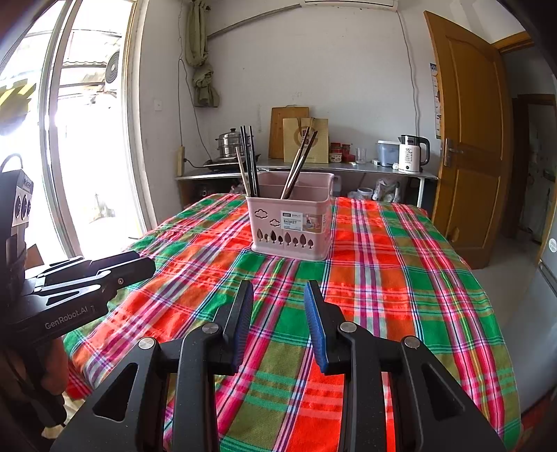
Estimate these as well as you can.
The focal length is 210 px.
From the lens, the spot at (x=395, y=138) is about 1.4m away.
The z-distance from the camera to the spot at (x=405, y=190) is 1.4m.
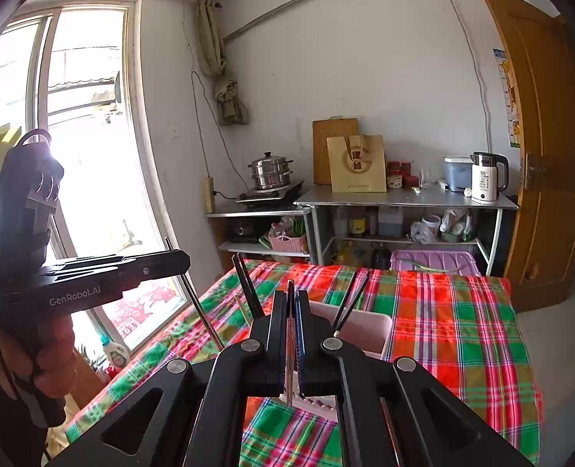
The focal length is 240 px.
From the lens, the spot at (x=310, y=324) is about 0.1m away.
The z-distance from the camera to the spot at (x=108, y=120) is 1.9m.
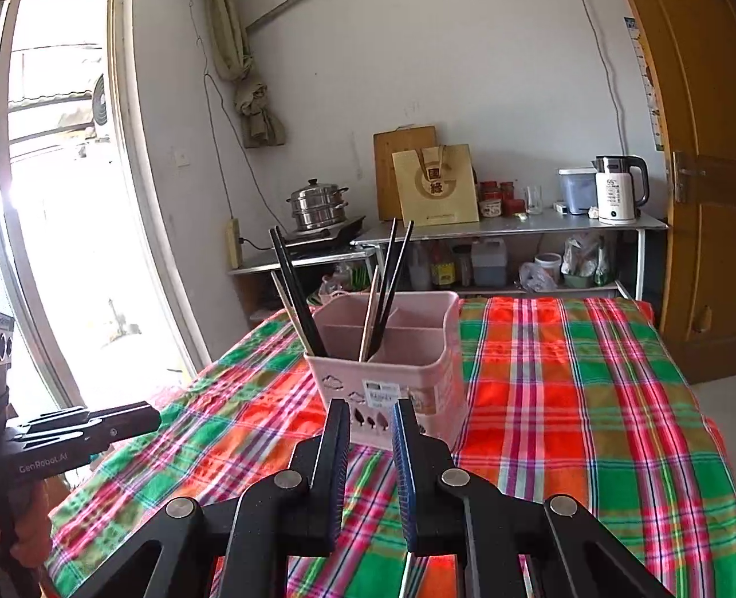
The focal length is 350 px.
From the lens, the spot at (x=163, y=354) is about 2.3m away.
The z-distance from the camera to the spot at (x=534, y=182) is 1.4m.
